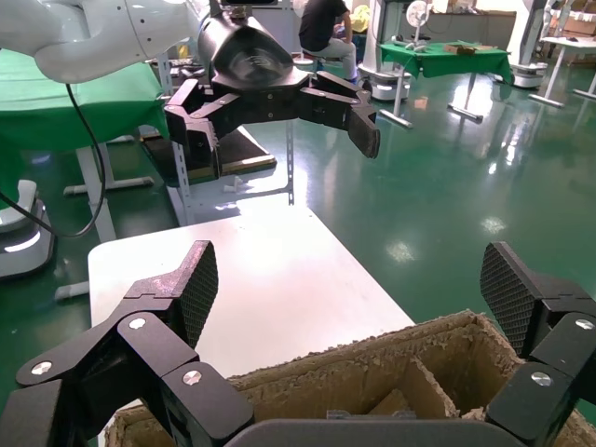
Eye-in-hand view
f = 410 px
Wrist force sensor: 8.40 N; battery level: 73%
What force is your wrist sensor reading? 8.40 N
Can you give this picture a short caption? Robot grippers around a white table
Is the spot at pixel (x=487, y=190) or is the cardboard box at (x=372, y=364) the farther one from the camera? The spot at pixel (x=487, y=190)
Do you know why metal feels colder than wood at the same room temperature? Metal conducts heat away from your skin faster than wood does.
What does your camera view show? It shows black gripper jaws in front of a white table and a worn cardboard box, with another robot arm's gripper reaching in from the top left.
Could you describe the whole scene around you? You are in an indoor workspace with a shiny green floor, where a white table and an open cardboard box with dividers sit in front of your gripper. A white robot arm with a black gripper extends over the table from the upper left. In the background there are tables with green cloths, other equipment, and a person in dark clothing sitting down.
